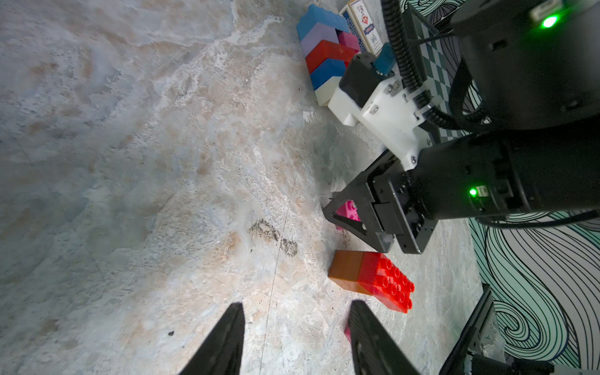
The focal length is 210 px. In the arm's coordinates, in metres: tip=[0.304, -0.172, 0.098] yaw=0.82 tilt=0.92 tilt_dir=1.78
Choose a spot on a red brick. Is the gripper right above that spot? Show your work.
Red brick: at (380, 282)
Going straight down, the gripper lands at: (226, 283)
Offset right in the picture ≈ 0.124 m
Offset up in the picture ≈ -0.005 m
Picture right, in the arm's axes = (cos(yaw), sin(yaw)) = (cos(0.82), sin(0.82)) = (0.682, 0.731)
Picture up, in the arm's axes = (-sin(yaw), cos(yaw)) = (-0.731, 0.682)
Move = offset right × picture right + offset up × picture up = 0.124 × (0.682, 0.731) + (-0.005) × (-0.731, 0.682) = (0.088, 0.087) m
New position = tip + move = (0.304, -0.172) + (0.088, 0.087) = (0.392, -0.085) m
Distance to move = √(0.088² + 0.087²) = 0.124 m
Lined up (within 0.02 m)? 0.124 ≥ 0.02, so no
